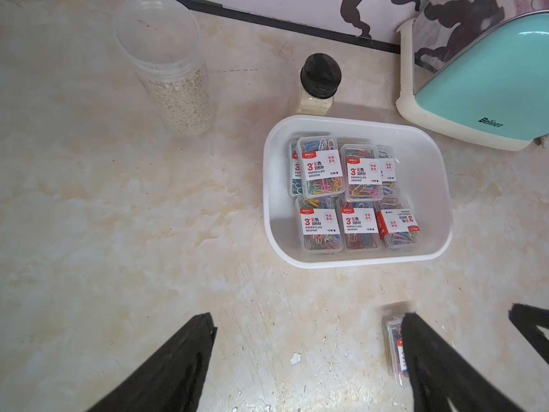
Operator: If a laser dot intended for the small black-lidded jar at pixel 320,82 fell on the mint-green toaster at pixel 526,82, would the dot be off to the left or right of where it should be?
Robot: right
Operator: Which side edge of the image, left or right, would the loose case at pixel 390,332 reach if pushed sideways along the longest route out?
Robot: left
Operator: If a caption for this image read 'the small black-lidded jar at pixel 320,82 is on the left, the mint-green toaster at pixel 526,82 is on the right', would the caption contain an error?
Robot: no
